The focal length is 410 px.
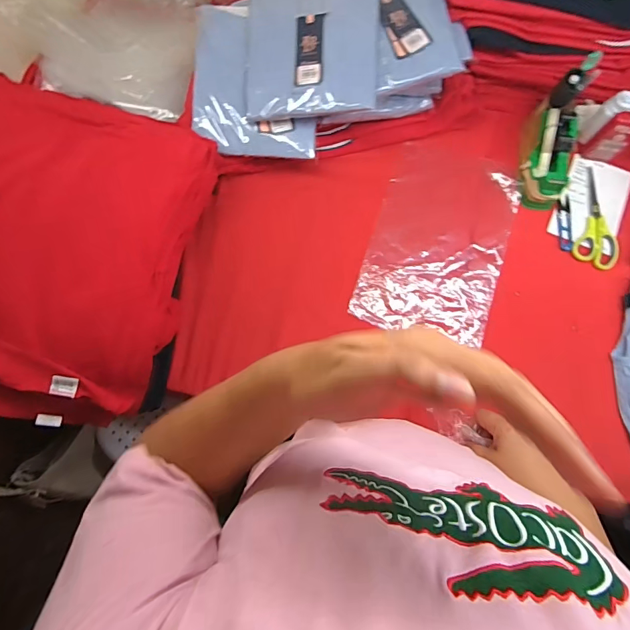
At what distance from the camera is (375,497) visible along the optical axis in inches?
11.46

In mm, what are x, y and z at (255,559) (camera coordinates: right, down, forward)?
(-36, 149, 250)

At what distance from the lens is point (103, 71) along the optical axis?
2.319 feet

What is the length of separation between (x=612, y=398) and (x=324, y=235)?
0.544 m

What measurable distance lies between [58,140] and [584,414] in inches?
37.08

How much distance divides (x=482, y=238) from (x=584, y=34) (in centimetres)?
33.6

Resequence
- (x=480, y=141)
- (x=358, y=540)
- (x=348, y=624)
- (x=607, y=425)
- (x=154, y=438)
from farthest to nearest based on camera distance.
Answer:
(x=480, y=141) > (x=607, y=425) > (x=154, y=438) > (x=358, y=540) > (x=348, y=624)

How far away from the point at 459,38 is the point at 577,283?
44.2cm

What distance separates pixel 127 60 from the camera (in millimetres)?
702

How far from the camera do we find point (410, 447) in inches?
15.73

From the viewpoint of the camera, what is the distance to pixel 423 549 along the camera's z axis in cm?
26.2

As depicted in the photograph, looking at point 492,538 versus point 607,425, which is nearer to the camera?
point 492,538

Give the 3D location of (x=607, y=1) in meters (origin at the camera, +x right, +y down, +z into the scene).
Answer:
(0.461, -0.494, 0.645)

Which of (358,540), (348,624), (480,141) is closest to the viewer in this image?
(348,624)

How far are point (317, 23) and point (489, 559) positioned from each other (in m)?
0.754

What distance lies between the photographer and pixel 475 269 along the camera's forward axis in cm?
70.8

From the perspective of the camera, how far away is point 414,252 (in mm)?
724

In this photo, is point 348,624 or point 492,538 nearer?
point 348,624

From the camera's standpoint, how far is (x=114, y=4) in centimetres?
83.3

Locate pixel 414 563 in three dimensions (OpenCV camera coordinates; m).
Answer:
(0.060, 0.151, 0.249)

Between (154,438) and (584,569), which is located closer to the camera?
(584,569)

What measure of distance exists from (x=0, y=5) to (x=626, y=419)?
1.243 meters

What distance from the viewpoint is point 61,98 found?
2.217ft
